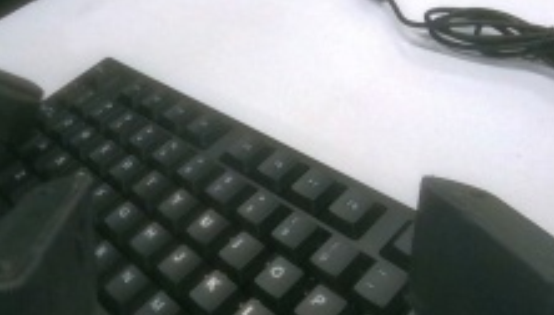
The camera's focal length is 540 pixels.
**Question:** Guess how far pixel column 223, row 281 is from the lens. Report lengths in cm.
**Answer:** 19.2 centimetres, roughly.

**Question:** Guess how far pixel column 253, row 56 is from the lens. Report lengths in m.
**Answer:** Its depth is about 0.338 metres.

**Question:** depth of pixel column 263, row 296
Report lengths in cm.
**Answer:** It's roughly 18.8 centimetres from the lens.

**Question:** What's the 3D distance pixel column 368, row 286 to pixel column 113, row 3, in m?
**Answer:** approx 0.331 metres

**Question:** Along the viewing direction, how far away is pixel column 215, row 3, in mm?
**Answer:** 396 millimetres, roughly.

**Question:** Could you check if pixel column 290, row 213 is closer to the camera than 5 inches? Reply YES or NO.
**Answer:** NO.

